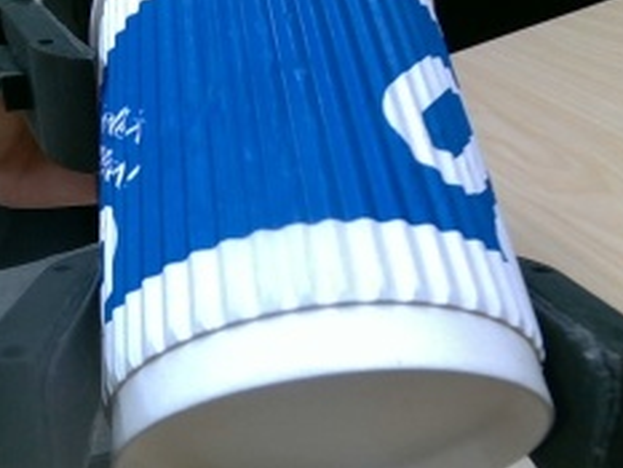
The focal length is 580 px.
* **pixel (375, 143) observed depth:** 6.5 cm.
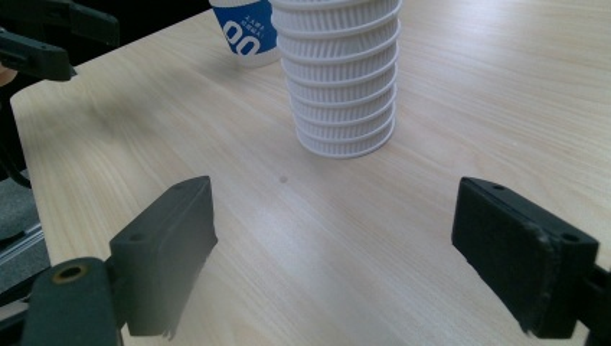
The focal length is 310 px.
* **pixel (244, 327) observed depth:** 15.5 cm.
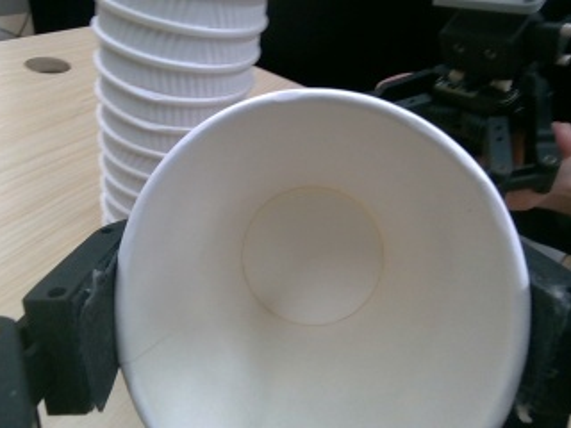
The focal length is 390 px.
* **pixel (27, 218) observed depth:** 26.4 cm.
